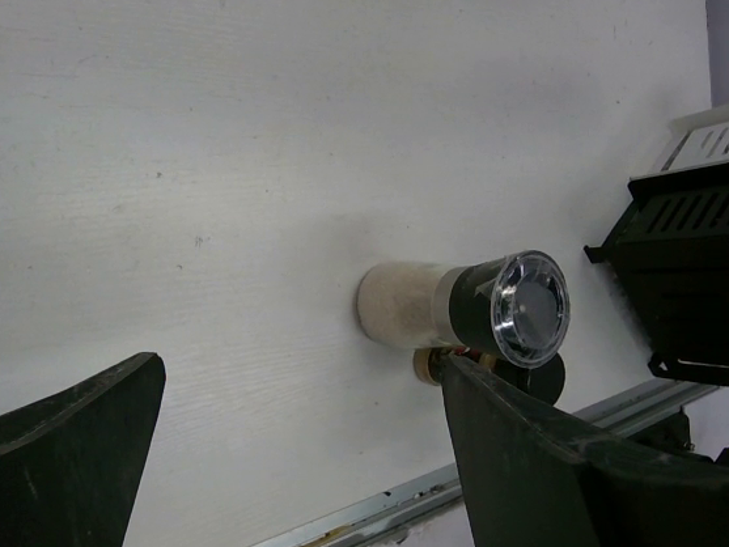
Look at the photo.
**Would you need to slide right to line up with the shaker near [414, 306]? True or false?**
True.

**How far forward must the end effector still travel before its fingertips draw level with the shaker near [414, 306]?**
Approx. 12 centimeters.

